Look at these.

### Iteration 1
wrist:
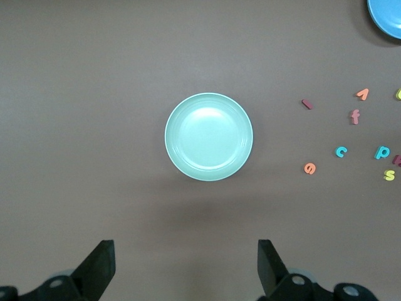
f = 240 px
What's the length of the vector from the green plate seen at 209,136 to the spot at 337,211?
about 36.2 centimeters

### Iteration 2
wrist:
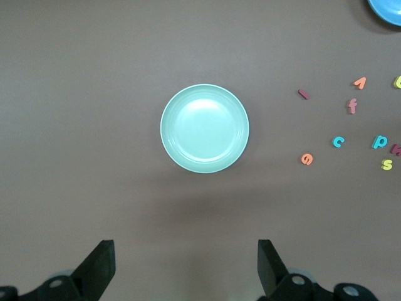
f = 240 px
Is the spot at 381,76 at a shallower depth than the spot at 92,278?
no
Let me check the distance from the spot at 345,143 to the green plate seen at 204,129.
about 33.1 centimeters
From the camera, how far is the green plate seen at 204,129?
about 55.8 centimeters

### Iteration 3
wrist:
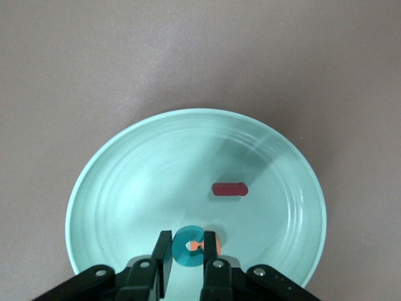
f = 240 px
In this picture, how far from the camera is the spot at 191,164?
about 19.2 centimeters

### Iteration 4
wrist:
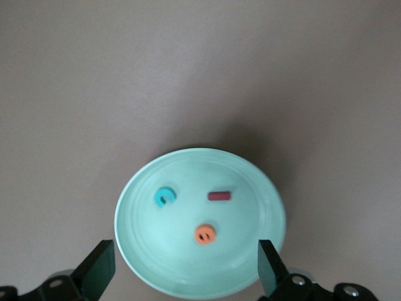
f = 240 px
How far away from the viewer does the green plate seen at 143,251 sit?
about 30.1 centimeters
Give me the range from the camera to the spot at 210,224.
about 30.2 centimeters

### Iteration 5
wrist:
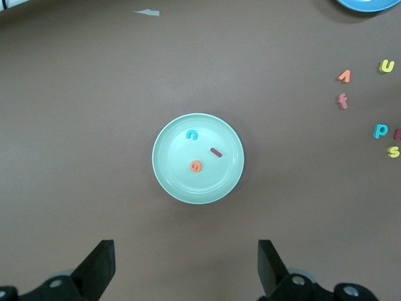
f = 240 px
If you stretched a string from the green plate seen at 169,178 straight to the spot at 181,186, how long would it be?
about 3.2 centimeters
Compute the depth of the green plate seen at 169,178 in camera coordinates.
about 53.9 centimeters
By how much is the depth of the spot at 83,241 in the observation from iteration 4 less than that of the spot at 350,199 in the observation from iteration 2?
27.5 centimeters
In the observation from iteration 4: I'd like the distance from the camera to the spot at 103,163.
about 28.5 centimeters
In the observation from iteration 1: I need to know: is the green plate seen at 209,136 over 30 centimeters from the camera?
yes
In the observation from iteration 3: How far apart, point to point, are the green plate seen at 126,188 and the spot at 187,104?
about 8.2 centimeters
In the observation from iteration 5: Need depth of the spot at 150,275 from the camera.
about 58.4 centimeters
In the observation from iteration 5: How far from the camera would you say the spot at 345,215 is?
about 55.9 centimeters
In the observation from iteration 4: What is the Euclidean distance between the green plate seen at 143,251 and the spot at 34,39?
about 26.6 centimeters
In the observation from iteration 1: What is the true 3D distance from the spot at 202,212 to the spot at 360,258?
about 41.0 centimeters
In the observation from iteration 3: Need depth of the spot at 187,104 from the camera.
about 18.7 centimeters
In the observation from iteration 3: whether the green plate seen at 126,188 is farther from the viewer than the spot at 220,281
yes
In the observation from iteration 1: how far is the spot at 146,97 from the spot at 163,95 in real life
about 3.9 centimeters
